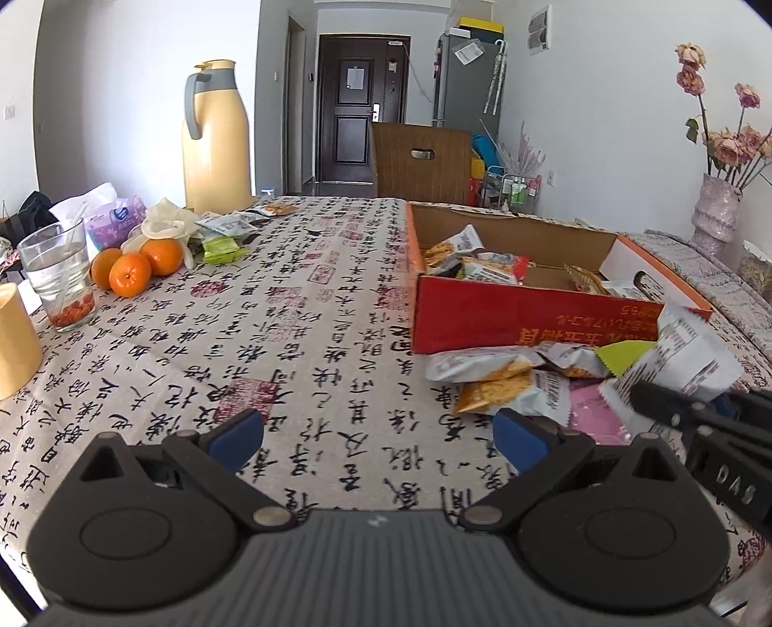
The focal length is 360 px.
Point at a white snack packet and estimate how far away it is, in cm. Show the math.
Position in the image: (497, 362)
Edges: (425, 368), (543, 360)
Span in pixels = √((543 − 425)² + (368 − 360)²) = 118 px
Real span ≈ 8.4 cm
Distance from the camera = focal length × real span ÷ span in pixels = 360 × 8.4 ÷ 118 = 25.6 cm
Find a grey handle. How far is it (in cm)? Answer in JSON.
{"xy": [194, 129], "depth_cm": 50.6}
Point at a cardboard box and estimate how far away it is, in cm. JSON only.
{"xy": [454, 314], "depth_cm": 26.9}
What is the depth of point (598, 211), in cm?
134.8
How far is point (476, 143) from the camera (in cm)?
250.8
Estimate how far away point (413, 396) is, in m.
0.251
